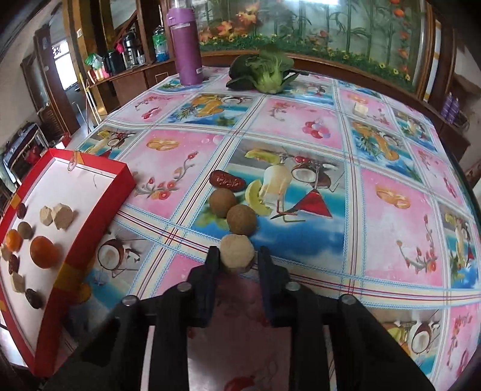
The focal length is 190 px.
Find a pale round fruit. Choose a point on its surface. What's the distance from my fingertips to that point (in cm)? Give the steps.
Where the fingertips would meet: at (240, 254), depth ≈ 12.9 cm
Pale round fruit: at (237, 252), depth ≈ 11.3 cm
Ahead = object depth - fingertip depth = 11.3 - 12.9 = -1.6 cm
Right of the fingertips ≈ -0.2 cm
Down from the fingertips ≈ -0.6 cm
Straight-line distance = sqrt(ahead^2 + right^2 + down^2) = sqrt((-1.6)^2 + (-0.2)^2 + (-0.6)^2) = 1.7 cm
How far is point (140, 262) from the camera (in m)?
0.128
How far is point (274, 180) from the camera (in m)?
0.172
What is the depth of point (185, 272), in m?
0.123
